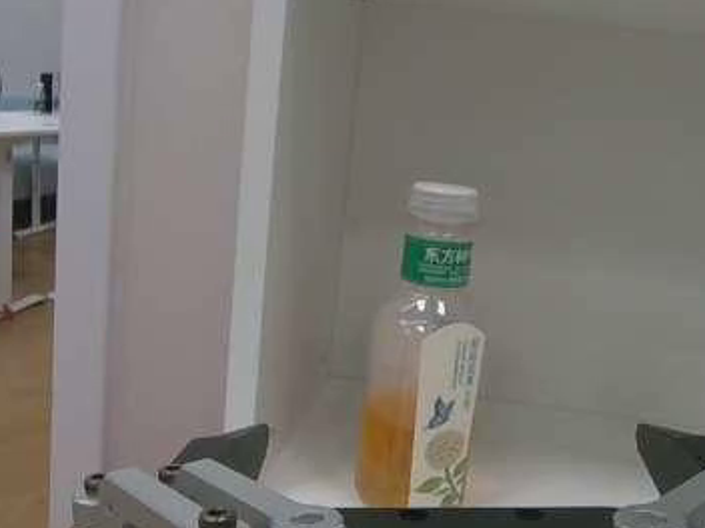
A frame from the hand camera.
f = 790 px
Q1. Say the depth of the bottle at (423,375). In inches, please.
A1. 17.7 in

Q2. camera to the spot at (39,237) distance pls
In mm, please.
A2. 4353 mm

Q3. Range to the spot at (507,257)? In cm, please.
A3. 66.3 cm

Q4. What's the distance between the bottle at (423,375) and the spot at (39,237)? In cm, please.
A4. 427.0 cm

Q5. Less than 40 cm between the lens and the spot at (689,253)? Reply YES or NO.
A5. NO

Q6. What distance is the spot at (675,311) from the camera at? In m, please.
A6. 0.647 m

